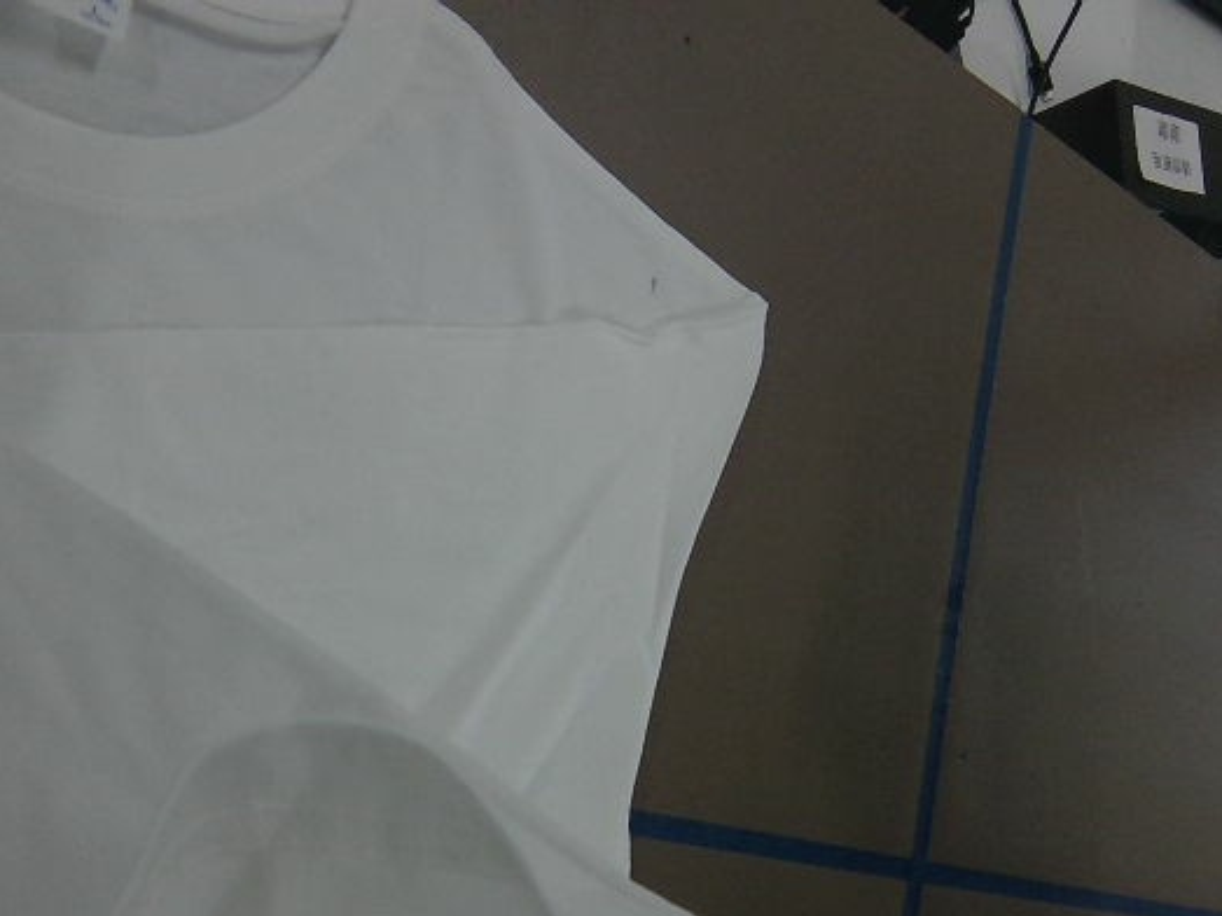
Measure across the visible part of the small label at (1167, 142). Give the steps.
Physical span ~ 5.1 cm
Opposite edges: (1165, 114), (1172, 189)
Apparent span = sqrt((1172 - 1165)**2 + (189 - 114)**2) = 75 px
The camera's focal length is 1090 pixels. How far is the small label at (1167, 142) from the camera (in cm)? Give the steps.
Depth = focal length * physical span / apparent span = 1090 * 5.1 / 75 = 74.1 cm
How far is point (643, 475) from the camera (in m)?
0.430
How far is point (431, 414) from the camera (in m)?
0.381
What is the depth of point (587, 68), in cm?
42.8
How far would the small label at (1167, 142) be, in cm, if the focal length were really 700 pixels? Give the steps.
Depth = focal length * physical span / apparent span = 700 * 5.1 / 75 = 47.6 cm
